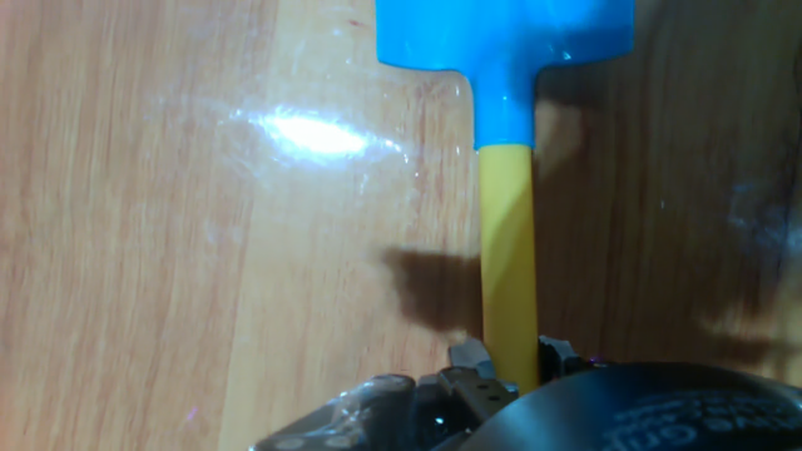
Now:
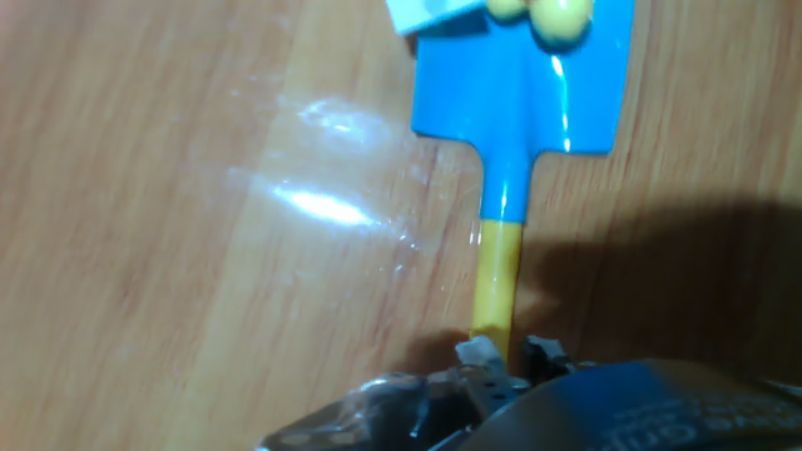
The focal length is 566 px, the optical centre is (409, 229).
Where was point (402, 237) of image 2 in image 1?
out of view
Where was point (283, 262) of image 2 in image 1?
out of view
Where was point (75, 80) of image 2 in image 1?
[15, 404]
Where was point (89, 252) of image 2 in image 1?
out of view
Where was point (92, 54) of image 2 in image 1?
[24, 378]
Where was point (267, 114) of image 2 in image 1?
[215, 415]
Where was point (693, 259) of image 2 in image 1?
out of view
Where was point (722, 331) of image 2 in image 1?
out of view
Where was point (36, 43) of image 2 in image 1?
out of view
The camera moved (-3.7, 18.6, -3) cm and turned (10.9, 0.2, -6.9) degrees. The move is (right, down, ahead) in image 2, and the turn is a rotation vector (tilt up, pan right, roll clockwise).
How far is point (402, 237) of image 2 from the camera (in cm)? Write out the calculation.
Same point in image 1: out of view, so can't triangulate
Estimated depth ≈ 28.6 cm
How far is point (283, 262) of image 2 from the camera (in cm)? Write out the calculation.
Same point in image 1: out of view, so can't triangulate
Estimated depth ≈ 28.7 cm
